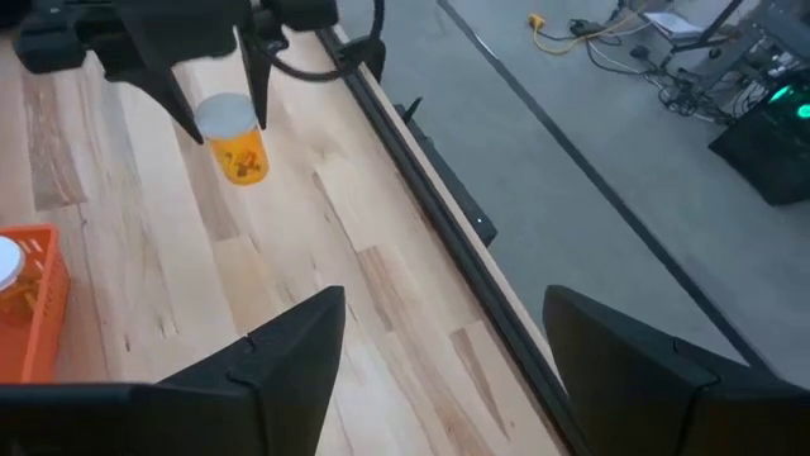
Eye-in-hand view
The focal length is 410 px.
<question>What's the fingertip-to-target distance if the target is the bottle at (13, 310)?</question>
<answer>About 0.382 m</answer>
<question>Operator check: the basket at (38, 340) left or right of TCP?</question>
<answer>Left</answer>
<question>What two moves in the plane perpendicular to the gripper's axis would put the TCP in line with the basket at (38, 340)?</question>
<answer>0.260 m left, 0.111 m down</answer>
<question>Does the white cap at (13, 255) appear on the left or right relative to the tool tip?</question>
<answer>Left</answer>
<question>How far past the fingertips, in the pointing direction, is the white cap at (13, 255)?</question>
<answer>About 0.166 m</answer>
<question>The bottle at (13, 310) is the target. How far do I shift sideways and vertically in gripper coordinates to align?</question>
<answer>0.318 m left, 0.115 m down</answer>
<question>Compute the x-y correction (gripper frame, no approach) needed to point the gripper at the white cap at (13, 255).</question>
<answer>0.288 m left, 0.061 m down</answer>
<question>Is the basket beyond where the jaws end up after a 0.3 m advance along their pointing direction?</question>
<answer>No</answer>
